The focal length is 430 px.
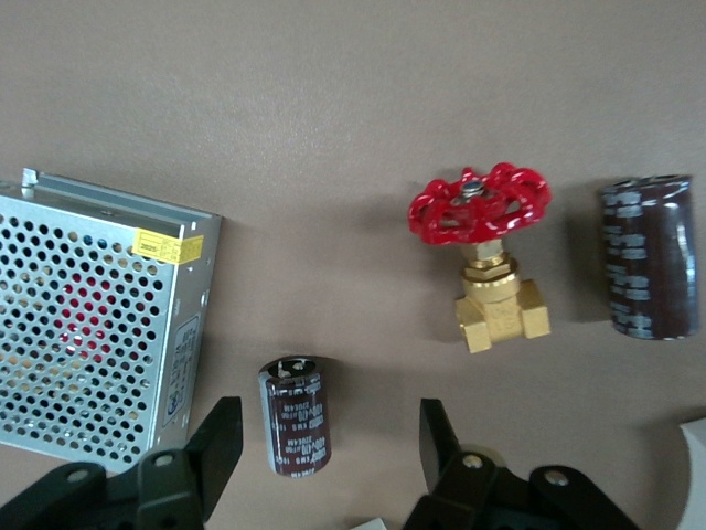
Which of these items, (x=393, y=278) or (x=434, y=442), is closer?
(x=434, y=442)

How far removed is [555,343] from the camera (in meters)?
0.198

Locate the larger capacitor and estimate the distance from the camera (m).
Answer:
[649, 255], 0.164 m

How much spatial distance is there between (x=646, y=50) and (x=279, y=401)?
209 millimetres

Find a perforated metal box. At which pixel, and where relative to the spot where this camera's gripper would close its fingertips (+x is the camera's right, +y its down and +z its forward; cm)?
(94, 320), offset (-9.8, -4.1, 1.0)

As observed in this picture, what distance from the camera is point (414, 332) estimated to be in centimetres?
20.2

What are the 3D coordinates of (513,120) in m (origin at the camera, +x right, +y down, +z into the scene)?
(0.067, -0.063, 0.180)

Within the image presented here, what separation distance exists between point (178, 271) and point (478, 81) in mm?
145

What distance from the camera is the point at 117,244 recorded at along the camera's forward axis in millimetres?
167

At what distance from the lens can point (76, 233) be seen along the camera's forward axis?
168 millimetres

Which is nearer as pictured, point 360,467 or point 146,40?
point 146,40

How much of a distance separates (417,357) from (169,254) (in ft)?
0.389

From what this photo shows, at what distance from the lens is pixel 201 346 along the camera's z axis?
212 millimetres

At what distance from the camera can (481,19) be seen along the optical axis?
174 mm

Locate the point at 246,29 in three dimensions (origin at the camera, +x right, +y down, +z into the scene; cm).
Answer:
(-4.7, -10.3, 18.1)

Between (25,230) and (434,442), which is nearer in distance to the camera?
(434,442)

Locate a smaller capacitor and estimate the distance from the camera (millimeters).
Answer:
(295, 415), 185 millimeters

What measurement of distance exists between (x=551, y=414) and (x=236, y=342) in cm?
15.6

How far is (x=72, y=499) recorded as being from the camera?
0.315ft

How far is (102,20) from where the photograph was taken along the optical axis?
0.608ft
